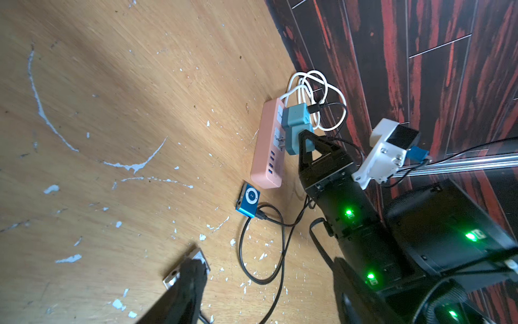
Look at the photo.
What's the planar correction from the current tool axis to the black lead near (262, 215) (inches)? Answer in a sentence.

The sideways and vertical offset from the gripper's axis to the black lead near (262, 215) is 0.2 inches to the left and 4.6 inches down.

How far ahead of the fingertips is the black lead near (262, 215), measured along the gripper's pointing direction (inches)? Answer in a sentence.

The axial distance from the jaws to the black lead near (262, 215) is 6.6 inches.

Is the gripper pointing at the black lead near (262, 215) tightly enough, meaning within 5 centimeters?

no

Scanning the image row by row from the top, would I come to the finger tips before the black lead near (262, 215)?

No.

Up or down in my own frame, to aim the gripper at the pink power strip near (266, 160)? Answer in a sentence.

In the gripper's own frame, pointing straight at the pink power strip near (266, 160) requires the gripper to move down.

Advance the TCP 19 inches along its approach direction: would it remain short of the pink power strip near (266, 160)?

no

